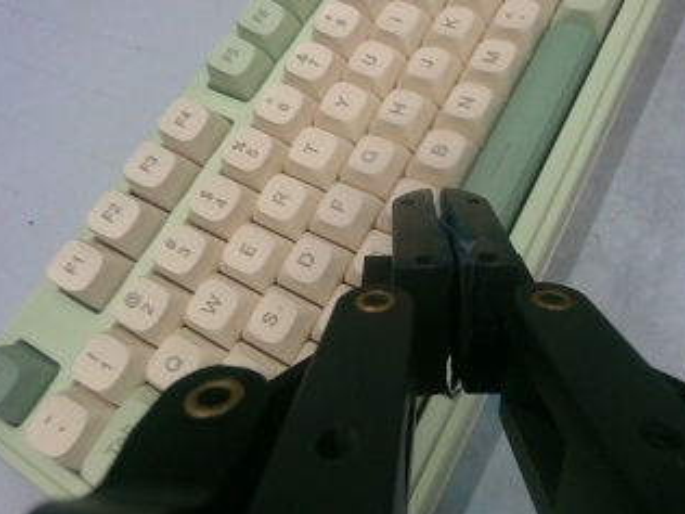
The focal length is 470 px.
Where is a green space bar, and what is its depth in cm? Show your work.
Pixel: (512, 157)
Edges: (507, 107), (557, 133)
Span in the image = sqrt((557 - 507)^2 + (133 - 107)^2) = 56 px
Physical span ≈ 1.7 cm
Depth = focal length * physical span / span in the image = 470 * 1.7 / 56 = 14.3 cm
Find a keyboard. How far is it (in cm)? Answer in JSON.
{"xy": [356, 103], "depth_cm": 15.2}
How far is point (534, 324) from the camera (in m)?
0.072
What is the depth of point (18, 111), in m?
0.236
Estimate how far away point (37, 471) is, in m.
0.131
